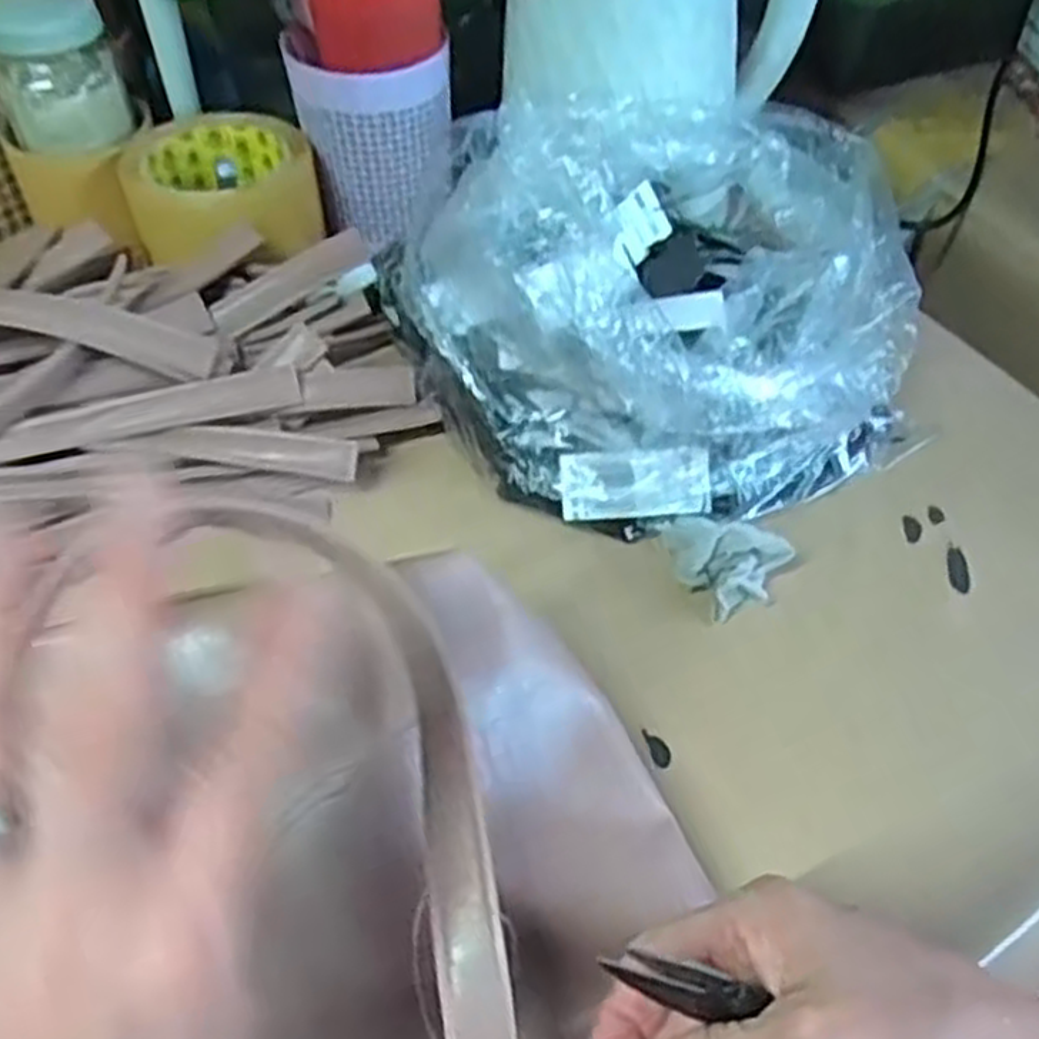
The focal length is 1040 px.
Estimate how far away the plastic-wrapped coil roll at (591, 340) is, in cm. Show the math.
Opposite edges: (381, 299), (920, 299)
Actual span ≈ 27.5 cm
Span in pixels = 920 − 381 = 539 px
Distance from the camera = focal length × actual span / span in pixels = 1040 × 27.5 / 539 = 53.1 cm
